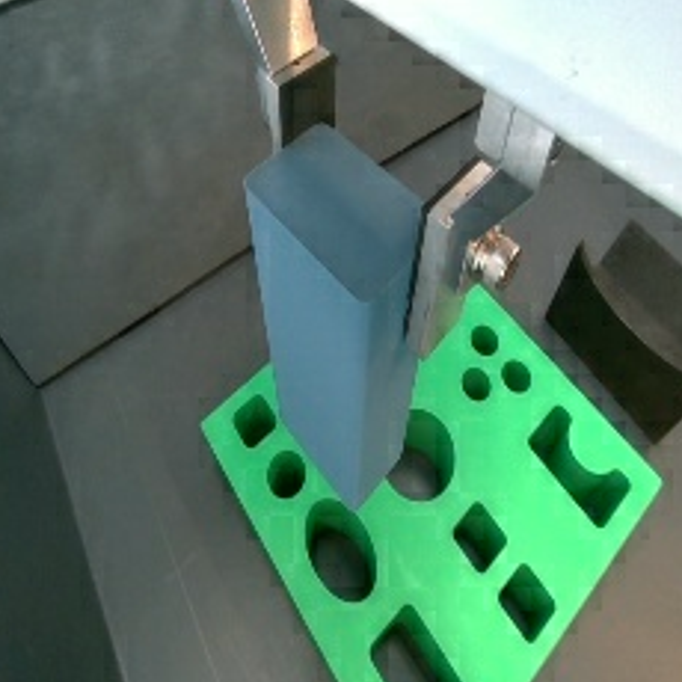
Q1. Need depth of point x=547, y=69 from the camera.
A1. 7.0 cm.

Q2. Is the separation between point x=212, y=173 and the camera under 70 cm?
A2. Yes.

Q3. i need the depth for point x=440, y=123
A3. 53.6 cm.

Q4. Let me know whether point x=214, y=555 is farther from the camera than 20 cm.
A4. Yes.

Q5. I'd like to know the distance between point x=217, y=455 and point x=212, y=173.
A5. 21.6 cm.

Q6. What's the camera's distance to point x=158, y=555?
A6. 33.9 cm.

